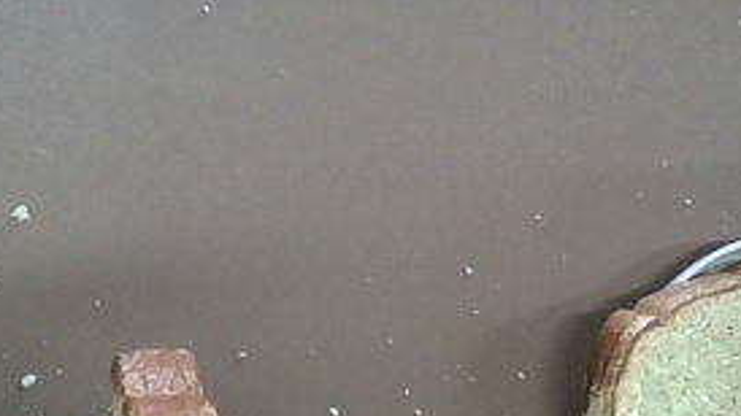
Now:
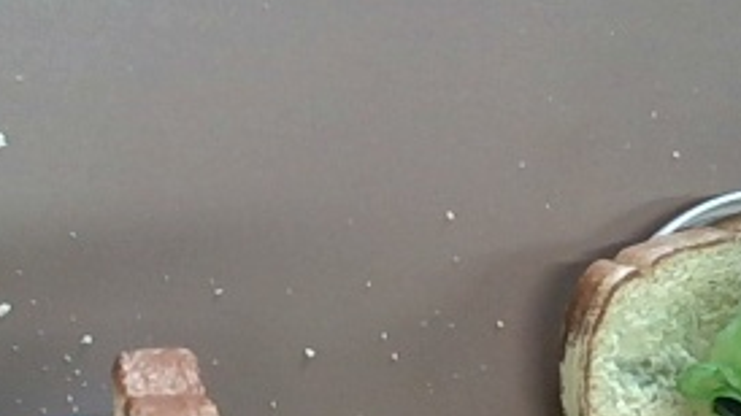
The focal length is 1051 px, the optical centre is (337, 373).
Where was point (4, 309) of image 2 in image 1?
[30, 380]
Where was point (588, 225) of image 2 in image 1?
[604, 275]
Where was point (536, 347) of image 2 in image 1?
[559, 398]
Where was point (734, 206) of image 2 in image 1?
out of view
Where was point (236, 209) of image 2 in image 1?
[258, 272]
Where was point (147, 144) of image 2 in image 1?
[169, 211]
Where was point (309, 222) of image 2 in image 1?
[330, 282]
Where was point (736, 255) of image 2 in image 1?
out of view
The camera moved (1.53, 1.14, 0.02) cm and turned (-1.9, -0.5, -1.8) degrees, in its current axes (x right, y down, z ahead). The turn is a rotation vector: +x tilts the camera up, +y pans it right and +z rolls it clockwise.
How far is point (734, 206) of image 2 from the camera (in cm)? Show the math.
In image 1: out of view, so can't triangulate
Depth by eye: about 51.7 cm
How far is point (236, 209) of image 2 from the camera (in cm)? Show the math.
In image 1: (258, 272)
Lens distortion: small
Corrected for the turn = (258, 272) rotated by (1.9, 0.5, 1.8) degrees = (271, 234)
Parallax in x = 271 - 236 = 35 px
Pixels from centre = 271 - 337 = -66 px
Depth = (focal length * move right - pixels from centre * move ahead) / parallax = (1051 * 1.53 - (-66) * 0.02) / 35 = (1608.03 - (-1.32)) / 35 = 1609.35 / 35 = 46.0 cm
